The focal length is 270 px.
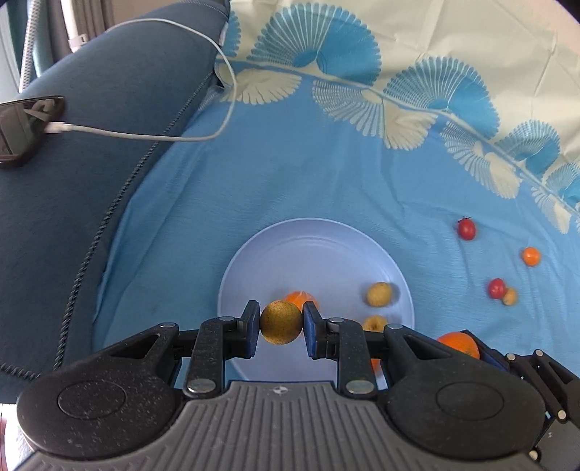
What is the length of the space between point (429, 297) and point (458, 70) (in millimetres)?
467

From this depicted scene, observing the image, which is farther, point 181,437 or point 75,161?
point 75,161

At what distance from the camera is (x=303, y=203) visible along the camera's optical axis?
1.060 ft

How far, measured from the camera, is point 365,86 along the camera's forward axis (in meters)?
0.464

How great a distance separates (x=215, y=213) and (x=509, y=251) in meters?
0.482

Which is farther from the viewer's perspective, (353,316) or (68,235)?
(353,316)

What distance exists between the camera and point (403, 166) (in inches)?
15.59

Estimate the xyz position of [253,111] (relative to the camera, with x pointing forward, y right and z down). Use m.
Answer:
(0.410, -0.048, -0.217)

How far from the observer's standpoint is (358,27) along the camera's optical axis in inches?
14.77

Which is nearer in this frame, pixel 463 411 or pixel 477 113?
pixel 463 411

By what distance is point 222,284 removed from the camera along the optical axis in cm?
23.5

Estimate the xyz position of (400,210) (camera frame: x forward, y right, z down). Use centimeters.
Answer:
(35.0, 16.4, -4.5)

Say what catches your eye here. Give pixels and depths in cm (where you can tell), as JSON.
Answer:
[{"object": "small yellow-brown round fruit", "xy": [279, 328], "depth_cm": 12.7}, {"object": "mandarin", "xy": [301, 298]}, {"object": "pale blue plate", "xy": [315, 232], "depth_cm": 29.0}, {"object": "blue patterned cloth", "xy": [290, 174], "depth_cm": 34.5}, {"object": "phone", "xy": [22, 130]}, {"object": "dark blue cushion", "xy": [91, 163], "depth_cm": 19.3}]

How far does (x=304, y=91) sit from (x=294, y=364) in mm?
466

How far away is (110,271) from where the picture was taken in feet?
0.804

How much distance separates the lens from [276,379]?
0.712 feet

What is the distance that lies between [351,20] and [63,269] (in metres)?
0.575

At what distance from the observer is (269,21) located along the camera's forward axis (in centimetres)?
37.6
